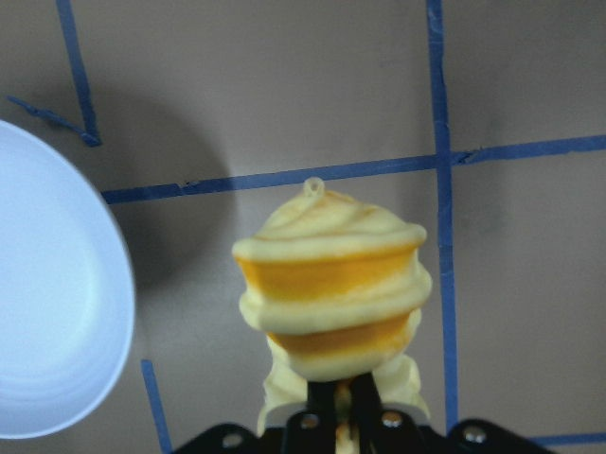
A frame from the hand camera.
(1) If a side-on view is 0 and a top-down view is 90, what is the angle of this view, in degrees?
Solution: About 74°.
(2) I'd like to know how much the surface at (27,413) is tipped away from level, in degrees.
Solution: About 74°.
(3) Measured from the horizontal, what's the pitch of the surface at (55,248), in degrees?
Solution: About 4°.
